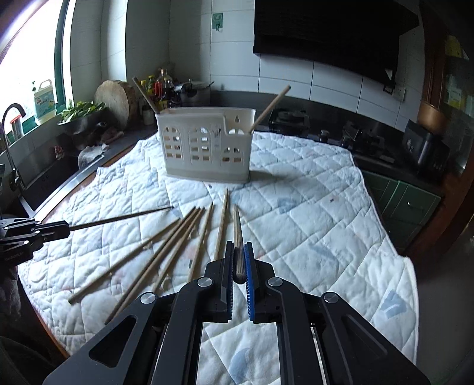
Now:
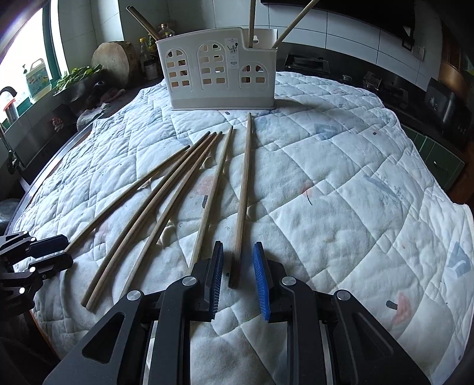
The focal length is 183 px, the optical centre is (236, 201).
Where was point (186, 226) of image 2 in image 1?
[178, 279]
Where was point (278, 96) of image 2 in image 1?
[254, 166]
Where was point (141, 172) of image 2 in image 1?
[144, 234]
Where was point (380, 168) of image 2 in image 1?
[327, 235]
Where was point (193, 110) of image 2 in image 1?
[183, 179]
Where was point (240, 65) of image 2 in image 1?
[222, 147]
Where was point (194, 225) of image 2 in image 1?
[183, 279]
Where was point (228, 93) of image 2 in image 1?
[211, 169]
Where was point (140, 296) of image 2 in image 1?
on the gripper
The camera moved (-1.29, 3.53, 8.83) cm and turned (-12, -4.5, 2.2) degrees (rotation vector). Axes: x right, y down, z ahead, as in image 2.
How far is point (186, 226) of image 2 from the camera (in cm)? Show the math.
Same point in image 1: (178, 279)
Lens distortion: too large to triangulate
Estimated depth: about 14.5 cm
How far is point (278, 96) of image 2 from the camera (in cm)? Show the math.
Same point in image 1: (254, 166)
Lens distortion: too large to triangulate
Estimated depth: about 31.6 cm
